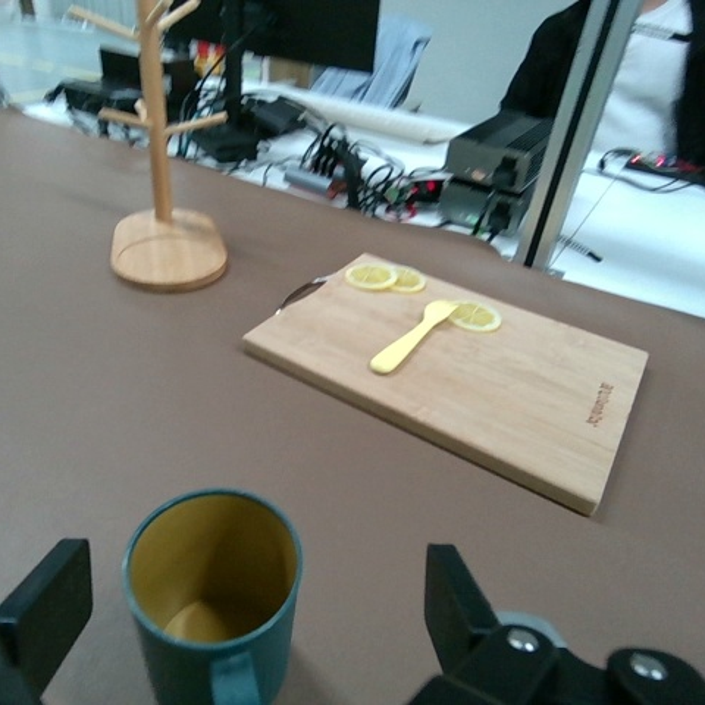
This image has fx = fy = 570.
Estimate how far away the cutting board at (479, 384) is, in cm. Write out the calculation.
Real size: about 32.6 cm
Endpoints: (280, 313), (622, 436)
Size in the image = sqrt((622 - 280)^2 + (436 - 313)^2) = 363 px
Depth = focal length * real size / size in the image = 570 * 32.6 / 363 = 51.2 cm
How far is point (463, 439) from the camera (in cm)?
45.0
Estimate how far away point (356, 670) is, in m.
0.318
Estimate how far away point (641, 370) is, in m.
0.538
